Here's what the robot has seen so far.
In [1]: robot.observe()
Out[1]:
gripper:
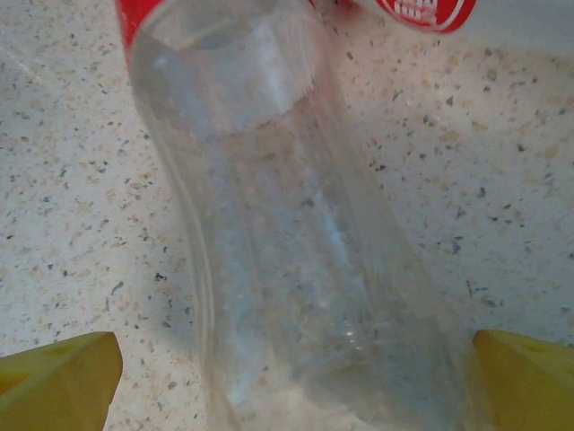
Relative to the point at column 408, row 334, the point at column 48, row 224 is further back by four centimetres.
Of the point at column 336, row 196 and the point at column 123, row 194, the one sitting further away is the point at column 123, row 194.
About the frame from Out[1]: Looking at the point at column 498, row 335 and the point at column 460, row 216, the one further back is the point at column 460, row 216.
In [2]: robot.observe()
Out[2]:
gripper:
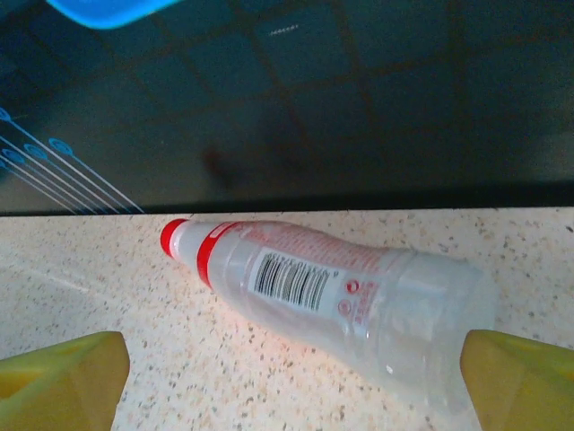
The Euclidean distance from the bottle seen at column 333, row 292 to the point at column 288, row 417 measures eight centimetres.
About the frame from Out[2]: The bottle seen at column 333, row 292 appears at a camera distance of thirteen centimetres.
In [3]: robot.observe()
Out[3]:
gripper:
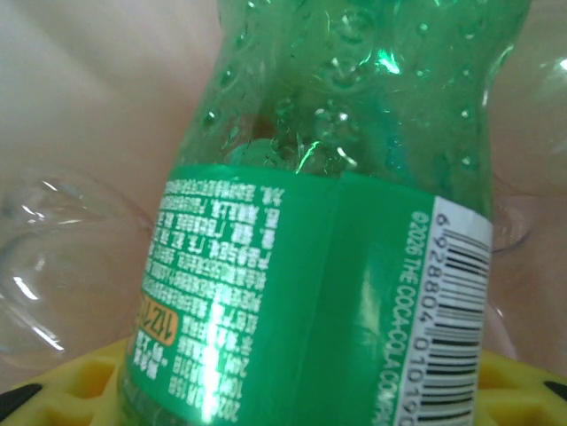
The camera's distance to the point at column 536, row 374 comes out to six centimetres.
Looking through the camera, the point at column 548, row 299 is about twenty-six centimetres away.
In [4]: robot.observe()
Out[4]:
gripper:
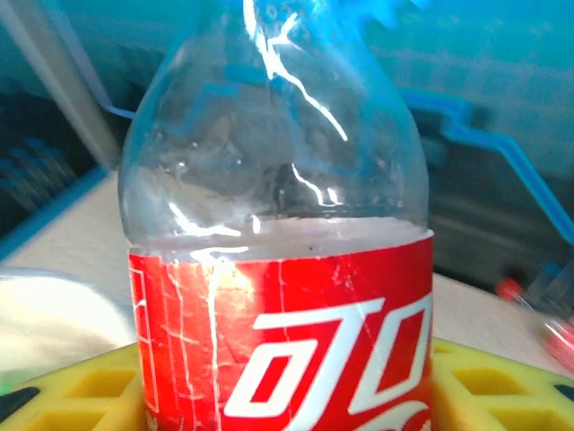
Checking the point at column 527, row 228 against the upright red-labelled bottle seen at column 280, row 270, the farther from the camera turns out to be the point at column 527, row 228.
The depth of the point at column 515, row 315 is fifty-one centimetres.
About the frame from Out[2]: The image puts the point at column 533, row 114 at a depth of fourteen centimetres.
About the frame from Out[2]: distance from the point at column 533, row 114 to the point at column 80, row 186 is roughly thirty-three centimetres
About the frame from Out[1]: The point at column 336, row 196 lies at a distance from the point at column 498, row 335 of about six centimetres.
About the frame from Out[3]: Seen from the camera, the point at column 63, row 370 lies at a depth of seven centimetres.
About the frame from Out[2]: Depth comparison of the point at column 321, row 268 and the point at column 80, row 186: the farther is the point at column 80, row 186.
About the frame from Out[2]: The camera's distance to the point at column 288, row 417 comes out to seventeen centimetres.
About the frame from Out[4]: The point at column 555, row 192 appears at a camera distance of thirty-nine centimetres.
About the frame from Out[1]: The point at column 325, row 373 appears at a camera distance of eleven centimetres.
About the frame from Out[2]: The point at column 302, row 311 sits fourteen centimetres from the camera.
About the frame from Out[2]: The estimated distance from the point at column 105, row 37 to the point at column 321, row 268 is fourteen centimetres.
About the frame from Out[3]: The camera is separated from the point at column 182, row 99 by thirty centimetres.
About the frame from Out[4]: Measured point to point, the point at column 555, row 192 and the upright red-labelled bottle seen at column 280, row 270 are forty-five centimetres apart.
